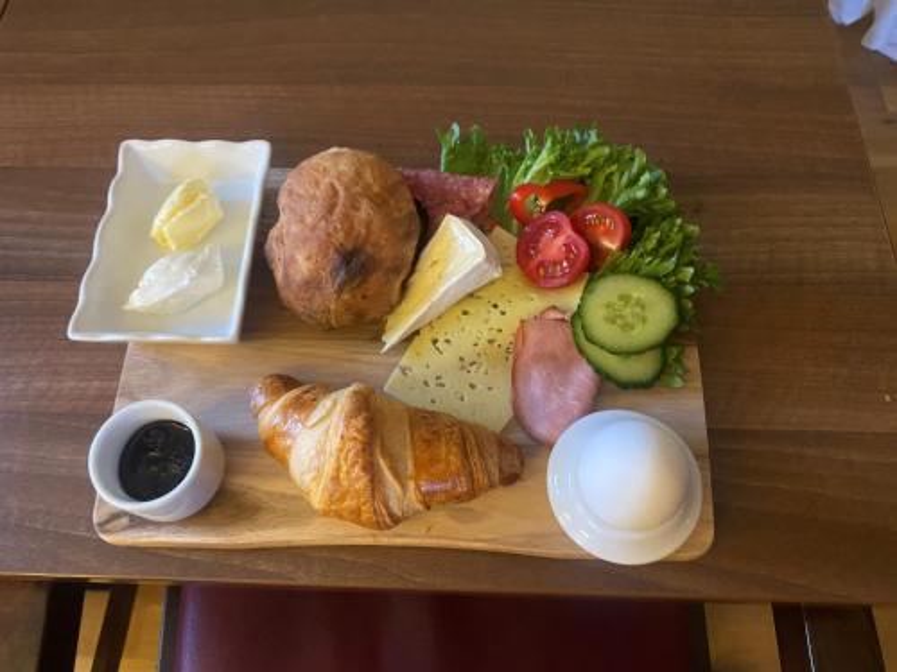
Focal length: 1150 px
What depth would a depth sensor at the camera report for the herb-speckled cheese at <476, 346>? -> around 0.577 meters
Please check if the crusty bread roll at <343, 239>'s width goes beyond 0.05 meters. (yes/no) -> yes
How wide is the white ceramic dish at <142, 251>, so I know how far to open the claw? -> around 0.083 meters
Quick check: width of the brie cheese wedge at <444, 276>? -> around 0.030 meters
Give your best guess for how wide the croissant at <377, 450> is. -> around 0.056 meters
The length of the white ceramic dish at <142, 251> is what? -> around 0.119 meters
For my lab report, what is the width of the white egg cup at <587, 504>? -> around 0.073 meters
